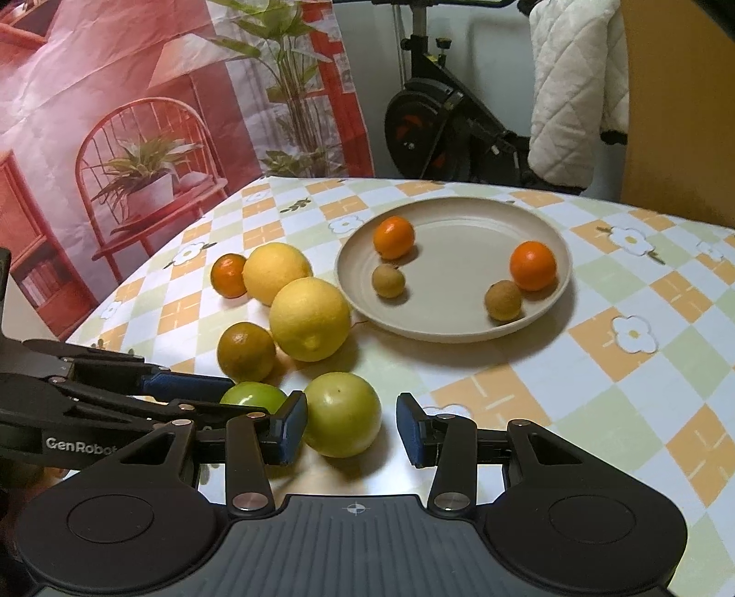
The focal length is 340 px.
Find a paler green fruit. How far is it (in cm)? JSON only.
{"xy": [342, 413], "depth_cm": 13.6}
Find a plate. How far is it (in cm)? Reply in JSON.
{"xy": [460, 276], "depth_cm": 27.3}
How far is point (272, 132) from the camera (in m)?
0.908
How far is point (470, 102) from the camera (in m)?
0.903
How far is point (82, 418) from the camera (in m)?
0.094
